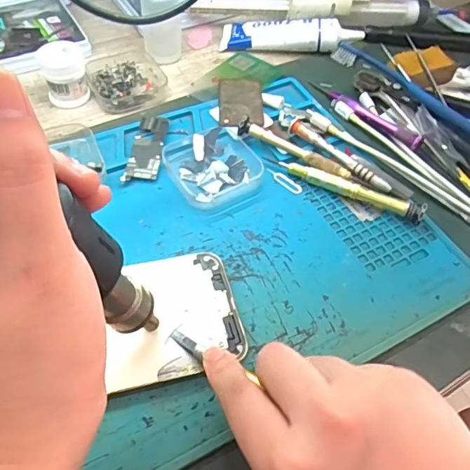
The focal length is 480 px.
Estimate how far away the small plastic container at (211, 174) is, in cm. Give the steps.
Edges: (177, 188), (253, 150)
True size ≈ 6.4 cm
Size in pixels = √((253 - 177)² + (188 - 150)²) = 85 px
Distance from the camera = focal length · true size / size in pixels = 480 · 6.4 / 85 = 36.1 cm
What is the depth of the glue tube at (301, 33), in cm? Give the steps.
Edges: (222, 35), (365, 35)
True size ≈ 14.1 cm
Size in pixels = 365 - 222 = 143 px
Distance from the camera = focal length · true size / size in pixels = 480 · 14.1 / 143 = 47.3 cm
